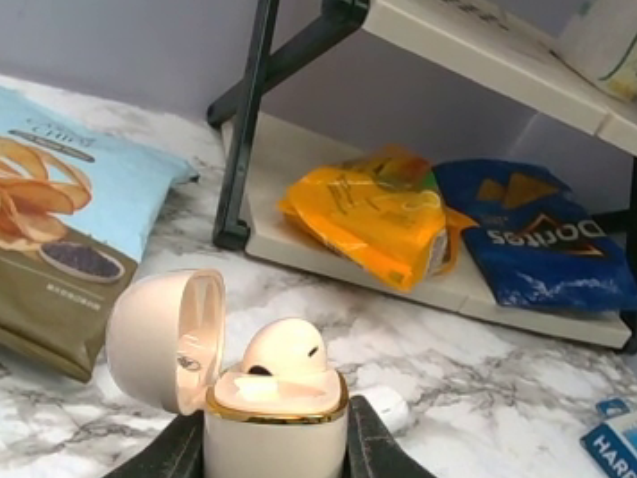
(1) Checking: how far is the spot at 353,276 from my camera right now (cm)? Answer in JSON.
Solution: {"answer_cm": 63.4}
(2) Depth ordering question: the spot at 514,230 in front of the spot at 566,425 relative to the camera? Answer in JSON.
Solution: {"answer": false}
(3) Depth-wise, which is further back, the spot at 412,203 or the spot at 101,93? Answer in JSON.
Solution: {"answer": "spot at 101,93"}
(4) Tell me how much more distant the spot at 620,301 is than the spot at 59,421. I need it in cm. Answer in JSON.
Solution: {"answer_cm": 34.7}
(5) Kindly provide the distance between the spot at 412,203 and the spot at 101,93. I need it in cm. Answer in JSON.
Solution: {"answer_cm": 33.7}
